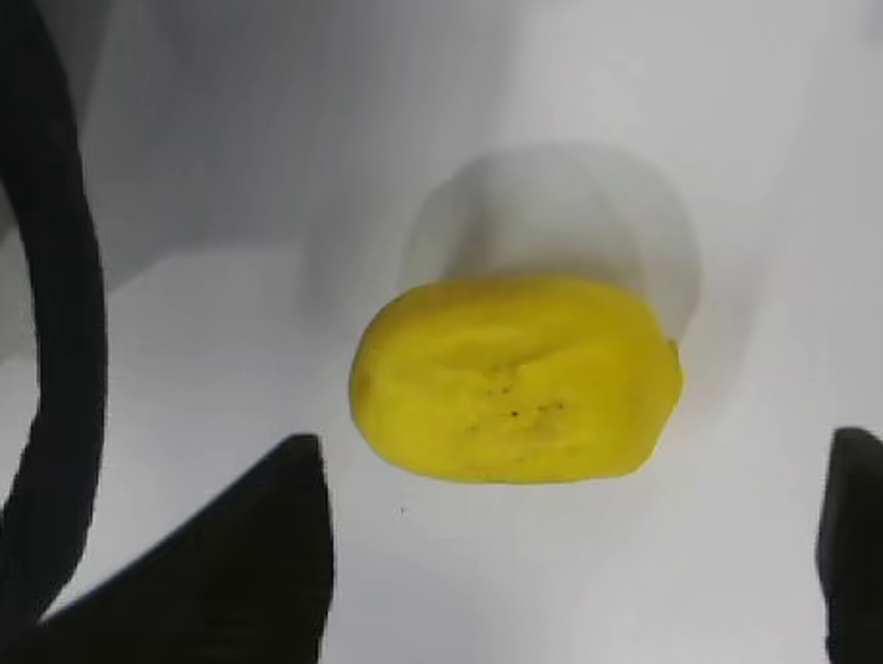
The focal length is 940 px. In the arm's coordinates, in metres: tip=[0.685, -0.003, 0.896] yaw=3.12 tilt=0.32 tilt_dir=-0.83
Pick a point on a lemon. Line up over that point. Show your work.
Lemon: pixel (517, 377)
Where the gripper would land: (641, 359)
Gap right in the picture ≈ -0.022 m
Gap up in the picture ≈ -0.001 m
Picture right, in the arm's axes = (cos(yaw), sin(yaw)) = (cos(3.12), sin(3.12)) = (-1.000, 0.022)
Picture up, in the arm's axes = (-sin(yaw), cos(yaw)) = (-0.022, -1.000)
Move = gap right × picture right + gap up × picture up = -0.022 × (-1.000, 0.022) + (-0.001) × (-0.022, -1.000) = (0.022, 0.001) m
Target = tip + move = (0.685, -0.003) + (0.022, 0.001) = (0.707, -0.002) m
Distance to move = √(0.022² + 0.001²) = 0.022 m
Lined up before moving (within 0.02 m)? 0.022 ≥ 0.02, so no
